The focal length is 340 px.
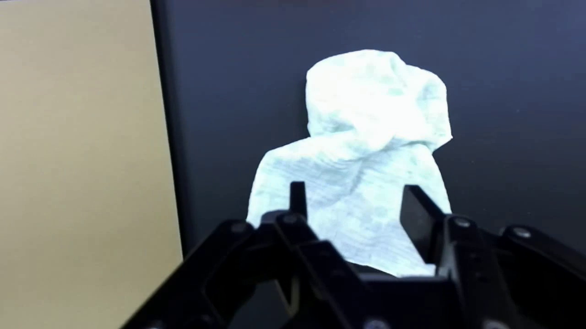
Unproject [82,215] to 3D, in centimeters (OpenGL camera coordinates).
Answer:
(-25.0, -5.9, -39.7)

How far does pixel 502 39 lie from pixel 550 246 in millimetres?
320

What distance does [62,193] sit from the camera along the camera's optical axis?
39.4 centimetres

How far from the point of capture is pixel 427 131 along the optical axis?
34.9 centimetres

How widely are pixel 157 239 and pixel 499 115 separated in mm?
411

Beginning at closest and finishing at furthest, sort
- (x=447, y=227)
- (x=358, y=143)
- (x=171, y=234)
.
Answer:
(x=447, y=227) < (x=358, y=143) < (x=171, y=234)

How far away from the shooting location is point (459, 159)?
37.2cm

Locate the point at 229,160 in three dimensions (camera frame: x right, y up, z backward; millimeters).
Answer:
(-75, 7, -383)

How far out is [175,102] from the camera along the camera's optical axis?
14.78 inches

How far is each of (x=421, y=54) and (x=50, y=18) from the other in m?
0.401

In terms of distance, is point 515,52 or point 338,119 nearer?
point 338,119

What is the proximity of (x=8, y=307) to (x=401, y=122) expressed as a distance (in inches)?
20.41

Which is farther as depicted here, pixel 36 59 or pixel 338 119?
pixel 36 59

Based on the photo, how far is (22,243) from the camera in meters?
0.405

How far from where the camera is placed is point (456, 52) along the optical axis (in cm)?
35.6

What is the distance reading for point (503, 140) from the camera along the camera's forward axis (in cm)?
36.8

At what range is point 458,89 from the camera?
36.1cm

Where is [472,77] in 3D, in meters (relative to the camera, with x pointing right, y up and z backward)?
(0.189, 0.095, -0.359)

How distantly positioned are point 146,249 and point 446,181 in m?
0.357

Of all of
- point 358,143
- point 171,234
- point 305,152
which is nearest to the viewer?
point 358,143

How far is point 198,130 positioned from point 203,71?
65 millimetres

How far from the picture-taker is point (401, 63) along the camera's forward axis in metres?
0.335

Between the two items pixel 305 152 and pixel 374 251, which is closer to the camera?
pixel 305 152
